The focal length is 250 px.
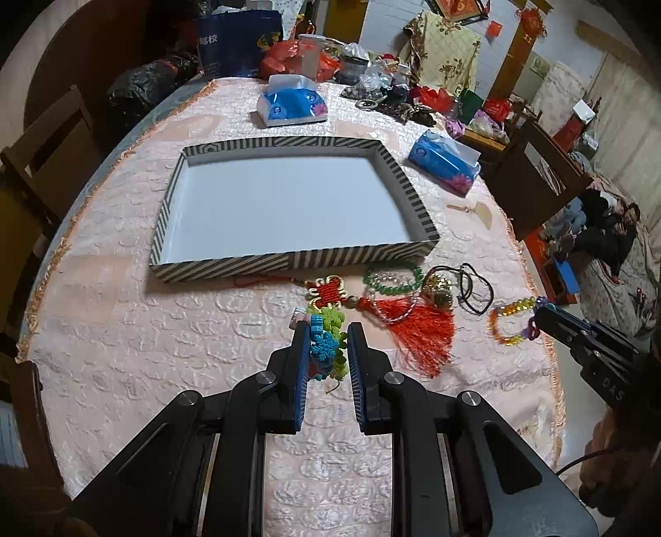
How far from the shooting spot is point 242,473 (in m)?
0.043

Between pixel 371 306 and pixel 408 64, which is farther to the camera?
pixel 408 64

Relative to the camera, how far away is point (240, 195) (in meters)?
0.322

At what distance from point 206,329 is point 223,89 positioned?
2.227 ft

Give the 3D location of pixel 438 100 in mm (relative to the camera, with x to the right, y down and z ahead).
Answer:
(788, -1213, 1386)

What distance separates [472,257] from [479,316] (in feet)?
0.317

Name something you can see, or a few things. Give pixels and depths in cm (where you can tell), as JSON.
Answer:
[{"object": "tassel", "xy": [421, 330], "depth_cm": 26.0}, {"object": "bench", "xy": [123, 330], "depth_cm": 20.4}, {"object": "bead bracelet", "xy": [510, 322]}, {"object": "red knot", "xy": [328, 289], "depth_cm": 26.6}, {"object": "green bracelet", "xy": [393, 279]}, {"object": "gold ornament", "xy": [437, 291], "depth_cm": 27.3}]

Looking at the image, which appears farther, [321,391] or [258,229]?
[258,229]

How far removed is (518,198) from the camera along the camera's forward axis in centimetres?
71.6

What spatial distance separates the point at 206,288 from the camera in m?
0.248

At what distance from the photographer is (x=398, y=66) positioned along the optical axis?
0.686 m

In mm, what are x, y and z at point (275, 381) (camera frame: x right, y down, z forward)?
(-17, 37, 79)

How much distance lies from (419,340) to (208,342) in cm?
21.6

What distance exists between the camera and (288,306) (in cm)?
25.3

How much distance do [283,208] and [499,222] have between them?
38.8 cm

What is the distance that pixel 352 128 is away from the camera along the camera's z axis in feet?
1.575

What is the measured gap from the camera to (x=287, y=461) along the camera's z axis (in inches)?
6.88

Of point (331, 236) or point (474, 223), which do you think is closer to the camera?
point (331, 236)
